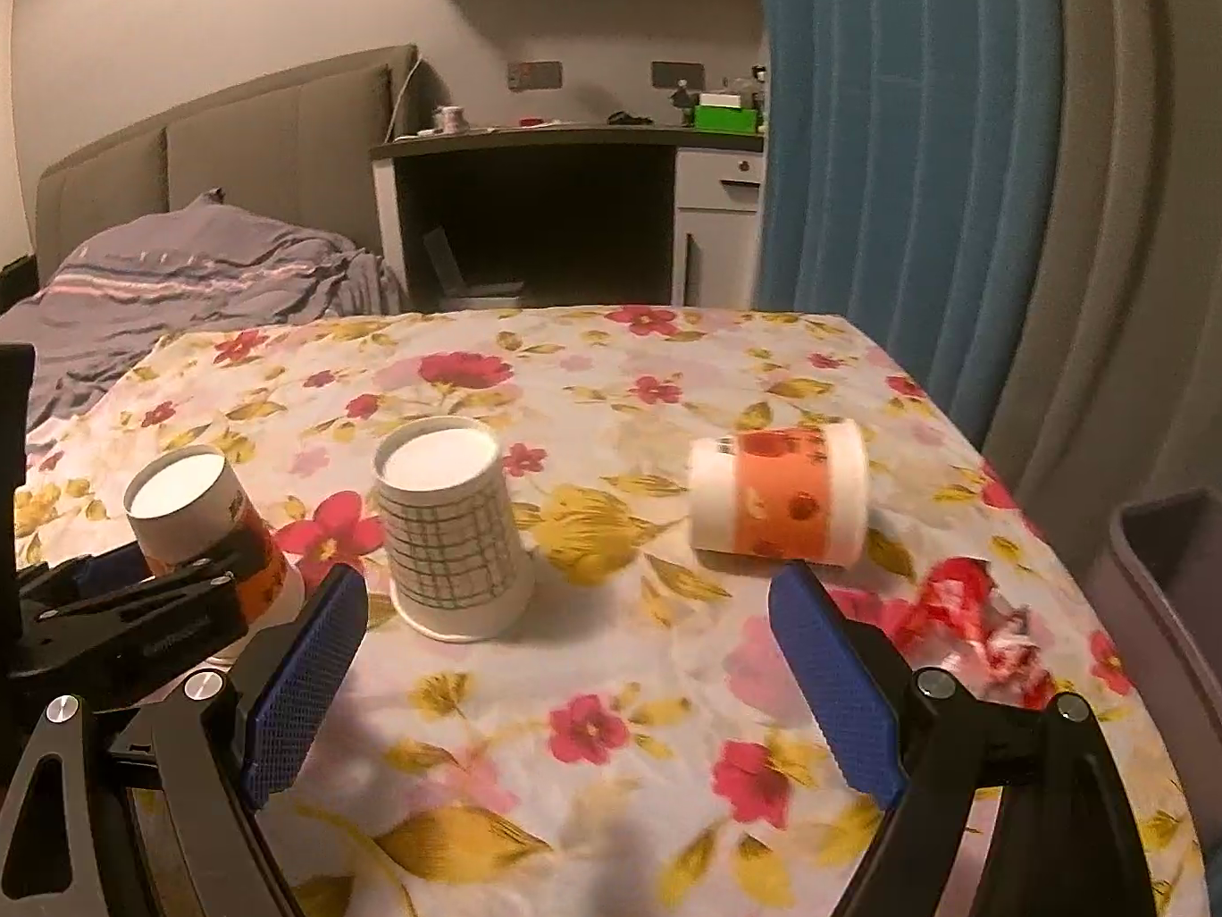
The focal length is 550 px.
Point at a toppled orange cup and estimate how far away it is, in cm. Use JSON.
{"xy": [779, 500], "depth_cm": 22.3}
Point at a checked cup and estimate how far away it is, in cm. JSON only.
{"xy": [453, 548], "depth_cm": 20.4}
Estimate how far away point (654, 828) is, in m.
0.149
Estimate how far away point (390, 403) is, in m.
0.398
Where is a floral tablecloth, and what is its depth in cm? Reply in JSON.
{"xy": [569, 736], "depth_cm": 18.3}
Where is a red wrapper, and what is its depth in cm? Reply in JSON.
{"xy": [970, 620], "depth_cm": 16.4}
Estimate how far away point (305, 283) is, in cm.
114.9
